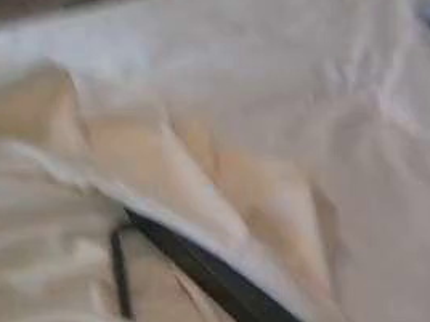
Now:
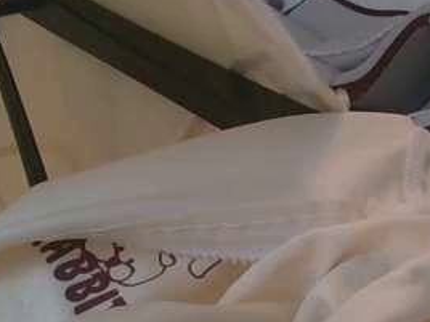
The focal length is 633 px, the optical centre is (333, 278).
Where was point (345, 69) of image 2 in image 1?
out of view
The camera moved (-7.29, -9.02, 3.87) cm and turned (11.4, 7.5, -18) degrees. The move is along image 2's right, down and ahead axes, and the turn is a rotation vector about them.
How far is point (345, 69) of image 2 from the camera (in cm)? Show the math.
Match in image 1: out of view, so can't triangulate
Estimated depth ≈ 294.5 cm
